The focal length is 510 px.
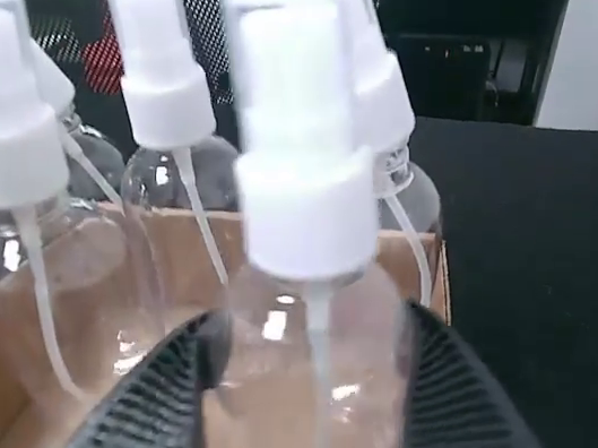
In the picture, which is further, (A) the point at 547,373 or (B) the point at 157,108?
(A) the point at 547,373

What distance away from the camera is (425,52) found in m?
1.489

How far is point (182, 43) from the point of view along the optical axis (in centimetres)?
12.7

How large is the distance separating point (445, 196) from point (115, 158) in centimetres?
18.6

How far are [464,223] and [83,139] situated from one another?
0.619ft

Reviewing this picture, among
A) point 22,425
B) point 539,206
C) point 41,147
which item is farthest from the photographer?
point 539,206

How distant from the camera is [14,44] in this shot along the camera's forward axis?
0.102 metres

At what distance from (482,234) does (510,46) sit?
144.6 centimetres

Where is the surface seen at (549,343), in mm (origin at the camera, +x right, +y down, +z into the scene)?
(102, 49, 207)

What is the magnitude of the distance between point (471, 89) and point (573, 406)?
1415mm

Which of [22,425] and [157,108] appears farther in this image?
[22,425]

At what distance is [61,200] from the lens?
0.122 metres

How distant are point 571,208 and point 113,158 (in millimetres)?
227

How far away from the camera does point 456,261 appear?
246 millimetres

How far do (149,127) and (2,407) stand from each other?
0.117 meters

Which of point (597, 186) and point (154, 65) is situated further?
point (597, 186)

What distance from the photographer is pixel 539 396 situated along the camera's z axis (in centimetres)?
19.0

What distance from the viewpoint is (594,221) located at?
0.259 metres

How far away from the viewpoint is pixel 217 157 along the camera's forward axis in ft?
0.492

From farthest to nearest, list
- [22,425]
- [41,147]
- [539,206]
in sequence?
[539,206] → [22,425] → [41,147]

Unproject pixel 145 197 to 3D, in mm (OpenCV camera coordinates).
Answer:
(-46, -8, 154)

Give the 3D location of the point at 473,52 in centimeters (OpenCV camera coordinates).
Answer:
(48.7, -47.9, 143.6)

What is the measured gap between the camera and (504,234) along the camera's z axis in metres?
0.258
